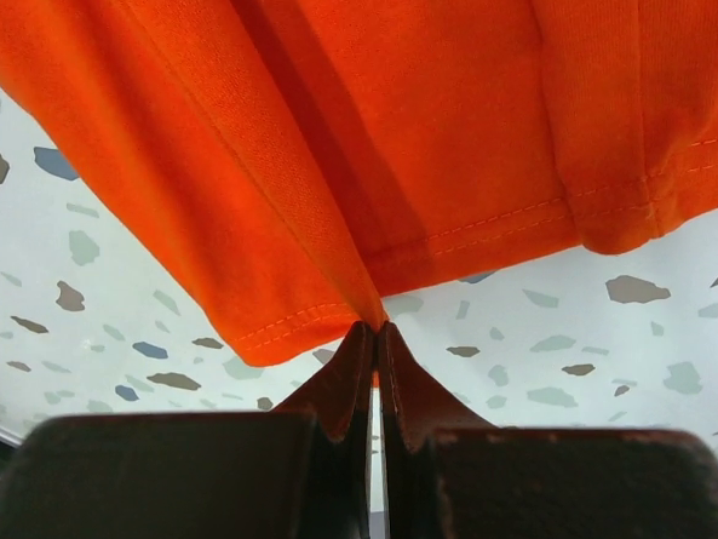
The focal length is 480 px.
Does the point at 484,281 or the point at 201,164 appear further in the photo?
the point at 484,281

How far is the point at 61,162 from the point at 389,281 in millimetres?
109

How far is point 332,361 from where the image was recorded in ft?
0.36

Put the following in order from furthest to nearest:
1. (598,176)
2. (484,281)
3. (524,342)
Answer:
(524,342) → (484,281) → (598,176)

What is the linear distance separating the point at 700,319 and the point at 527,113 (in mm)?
108

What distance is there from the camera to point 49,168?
0.503 feet

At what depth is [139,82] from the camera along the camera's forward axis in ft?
0.42

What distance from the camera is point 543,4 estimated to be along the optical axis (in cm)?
9.7

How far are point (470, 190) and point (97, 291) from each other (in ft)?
0.50

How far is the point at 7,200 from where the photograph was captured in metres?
0.17

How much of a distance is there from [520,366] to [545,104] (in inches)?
4.58

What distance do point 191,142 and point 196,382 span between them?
14.0 cm

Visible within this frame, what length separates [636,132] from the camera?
110mm

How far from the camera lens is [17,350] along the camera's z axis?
0.780ft

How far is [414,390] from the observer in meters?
0.09

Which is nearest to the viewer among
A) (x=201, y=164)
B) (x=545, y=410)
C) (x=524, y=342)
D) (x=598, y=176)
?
(x=598, y=176)

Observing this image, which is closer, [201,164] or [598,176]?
[598,176]

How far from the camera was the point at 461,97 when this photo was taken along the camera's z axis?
118 mm

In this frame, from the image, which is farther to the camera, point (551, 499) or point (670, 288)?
point (670, 288)

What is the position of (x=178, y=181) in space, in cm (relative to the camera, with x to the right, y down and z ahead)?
(-5.4, -2.6, 14.4)

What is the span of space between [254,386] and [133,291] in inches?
2.95

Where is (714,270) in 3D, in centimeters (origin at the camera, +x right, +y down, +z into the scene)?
(11.5, 0.0, 14.7)

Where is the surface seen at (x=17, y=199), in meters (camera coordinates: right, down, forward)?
(-0.115, -0.024, 0.165)
